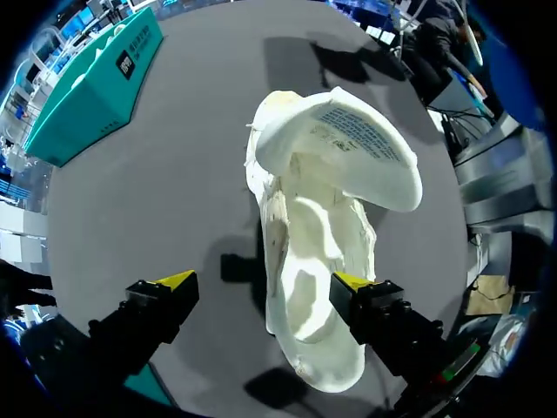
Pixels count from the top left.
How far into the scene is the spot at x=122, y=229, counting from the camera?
7.8 inches

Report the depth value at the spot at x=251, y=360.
6.9 inches

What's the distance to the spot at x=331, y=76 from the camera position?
9.9 inches

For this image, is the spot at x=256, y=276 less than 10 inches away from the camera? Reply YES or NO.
YES

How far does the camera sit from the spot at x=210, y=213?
8.1 inches

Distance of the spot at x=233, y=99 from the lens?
9.3 inches

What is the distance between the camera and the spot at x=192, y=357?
6.8 inches

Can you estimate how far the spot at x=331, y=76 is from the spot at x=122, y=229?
16.4 inches

